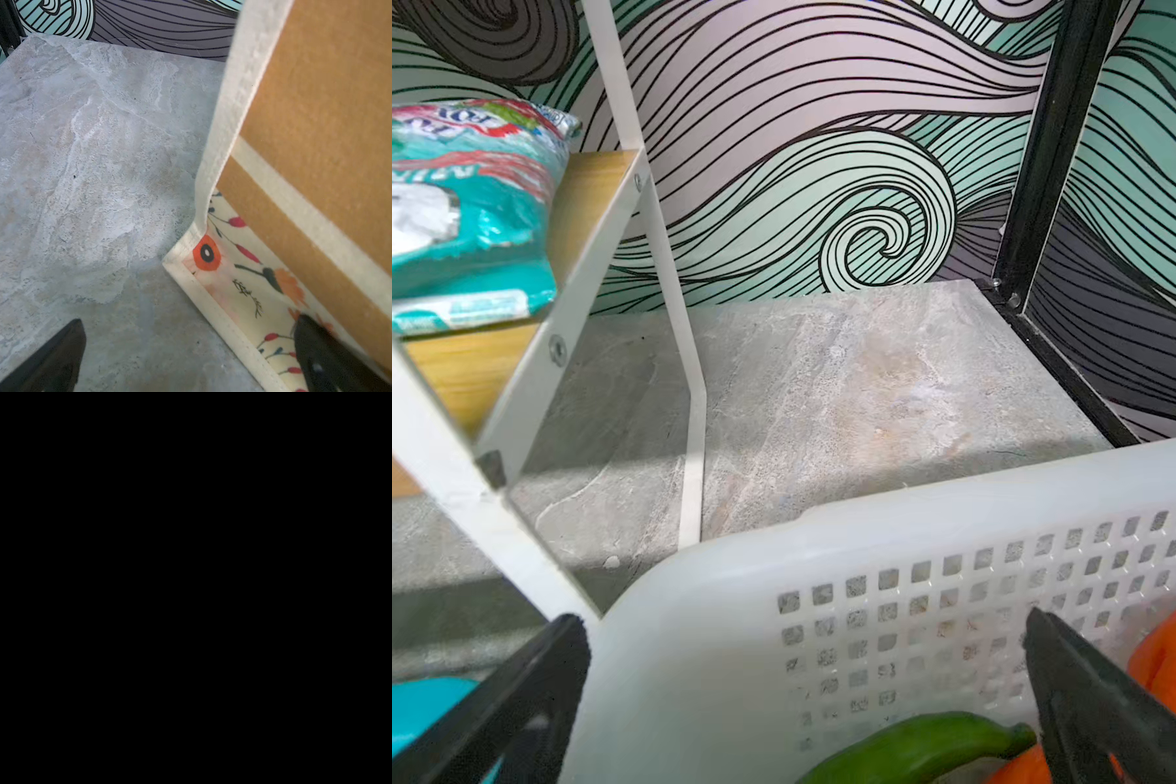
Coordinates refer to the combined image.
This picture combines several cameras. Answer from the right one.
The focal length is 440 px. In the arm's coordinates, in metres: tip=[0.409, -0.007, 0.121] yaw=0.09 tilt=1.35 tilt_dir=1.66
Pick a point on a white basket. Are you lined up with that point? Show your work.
White basket: at (904, 542)
Where the gripper would land if it went straight down: (797, 747)
Gap right in the picture ≈ 0.031 m
Gap up in the picture ≈ 0.028 m
Picture right, in the arm's axes = (cos(yaw), sin(yaw)) = (cos(0.09), sin(0.09)) = (0.996, 0.090)
Picture up, in the arm's axes = (-sin(yaw), cos(yaw)) = (-0.090, 0.996)
Move = gap right · picture right + gap up · picture up = 0.031 · (0.996, 0.090) + 0.028 · (-0.090, 0.996) = (0.028, 0.031) m
Target = tip + move = (0.409, -0.007) + (0.028, 0.031) = (0.437, 0.024) m
Distance to move = √(0.028² + 0.031²) = 0.042 m
Lined up (within 0.02 m)? 0.042 ≥ 0.02, so no
